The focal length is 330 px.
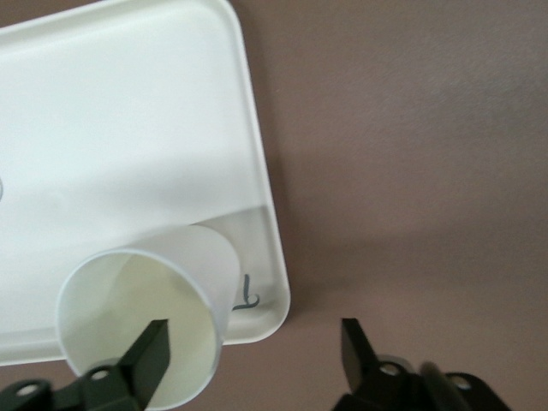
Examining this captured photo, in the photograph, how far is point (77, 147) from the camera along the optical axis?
216 mm

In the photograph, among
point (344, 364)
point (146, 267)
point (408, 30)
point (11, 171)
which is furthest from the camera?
point (11, 171)

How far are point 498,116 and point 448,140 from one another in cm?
3.0

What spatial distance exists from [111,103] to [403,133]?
0.18m

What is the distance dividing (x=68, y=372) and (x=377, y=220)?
0.872ft

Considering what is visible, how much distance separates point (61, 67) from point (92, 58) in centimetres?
2.2

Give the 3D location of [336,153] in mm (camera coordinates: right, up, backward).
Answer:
(37, 32, -201)

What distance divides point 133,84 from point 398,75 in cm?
15.9

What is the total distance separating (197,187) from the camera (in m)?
0.21

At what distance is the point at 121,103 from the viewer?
0.676 ft

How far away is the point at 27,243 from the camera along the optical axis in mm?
236

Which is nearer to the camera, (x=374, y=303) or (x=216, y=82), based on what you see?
(x=216, y=82)

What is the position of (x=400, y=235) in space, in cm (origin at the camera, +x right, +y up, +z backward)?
(7.8, -1.8, -20.7)

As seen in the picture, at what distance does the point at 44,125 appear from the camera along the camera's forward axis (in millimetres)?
215

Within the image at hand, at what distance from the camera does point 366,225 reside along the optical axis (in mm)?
208

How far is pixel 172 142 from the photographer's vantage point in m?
0.21

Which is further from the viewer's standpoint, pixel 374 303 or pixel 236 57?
pixel 374 303

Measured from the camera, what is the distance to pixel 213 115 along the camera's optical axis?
0.20m

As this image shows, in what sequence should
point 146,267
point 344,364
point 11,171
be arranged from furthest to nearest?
point 11,171 > point 146,267 > point 344,364

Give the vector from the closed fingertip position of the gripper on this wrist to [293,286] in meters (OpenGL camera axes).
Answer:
(0.022, 0.006, -0.058)

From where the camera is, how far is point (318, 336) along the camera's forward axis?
0.746ft

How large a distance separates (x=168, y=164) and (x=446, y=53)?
0.580ft

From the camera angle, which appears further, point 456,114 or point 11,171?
point 11,171

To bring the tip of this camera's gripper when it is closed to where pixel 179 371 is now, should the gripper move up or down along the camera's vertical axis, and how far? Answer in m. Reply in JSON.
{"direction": "down", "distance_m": 0.021}

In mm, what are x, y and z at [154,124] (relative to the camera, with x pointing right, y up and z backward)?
(-76, 51, -207)

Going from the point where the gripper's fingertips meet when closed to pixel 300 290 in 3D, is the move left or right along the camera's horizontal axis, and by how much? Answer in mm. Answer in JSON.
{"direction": "right", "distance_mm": 27}

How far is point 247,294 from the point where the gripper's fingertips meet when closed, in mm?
58
